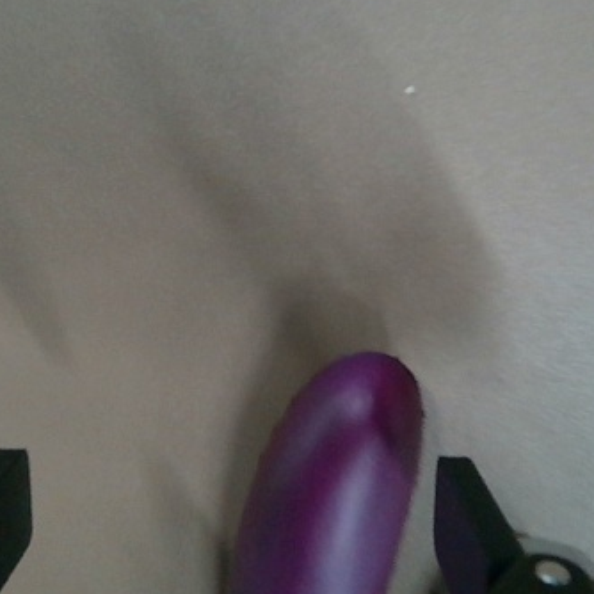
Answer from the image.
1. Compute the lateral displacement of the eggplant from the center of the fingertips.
right by 23mm
